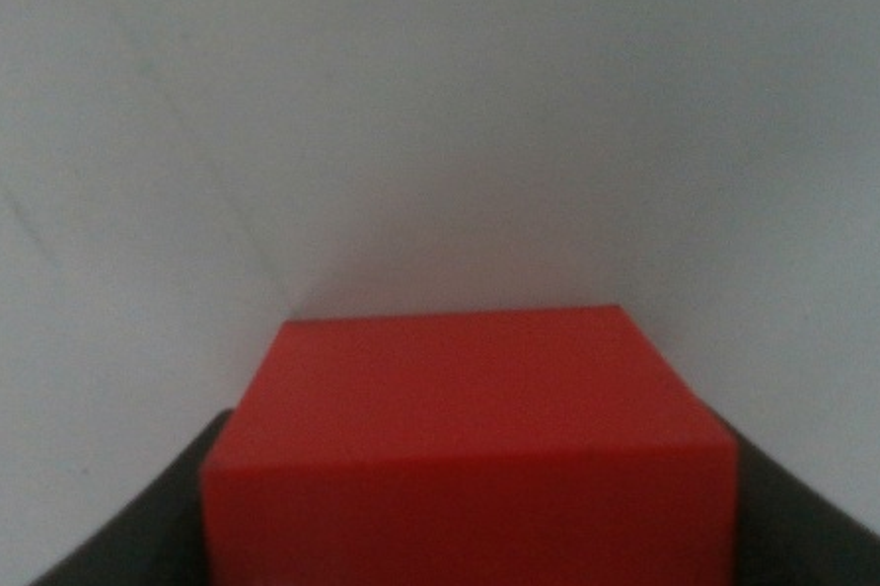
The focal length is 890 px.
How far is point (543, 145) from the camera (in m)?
0.14
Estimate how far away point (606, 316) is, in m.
0.14
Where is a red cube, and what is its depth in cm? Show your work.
Location: (476, 456)
Edge pixels: (210, 454), (734, 454)
Apparent size = 734 - 210 = 524 px
Real size ~ 5.6 cm
Distance = focal length * real size / apparent size = 890 * 5.6 / 524 = 9.5 cm
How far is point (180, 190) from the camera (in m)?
0.13
